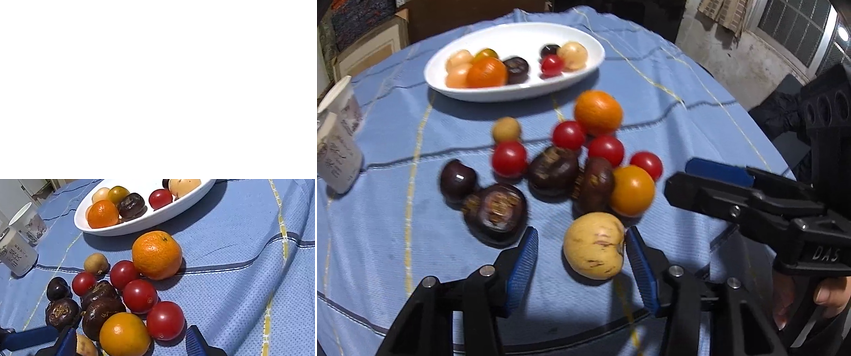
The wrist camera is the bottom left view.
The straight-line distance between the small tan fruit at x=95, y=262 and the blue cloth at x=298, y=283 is 208 mm.
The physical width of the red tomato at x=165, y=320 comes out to 29 mm.
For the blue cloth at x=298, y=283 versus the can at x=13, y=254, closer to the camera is the blue cloth.
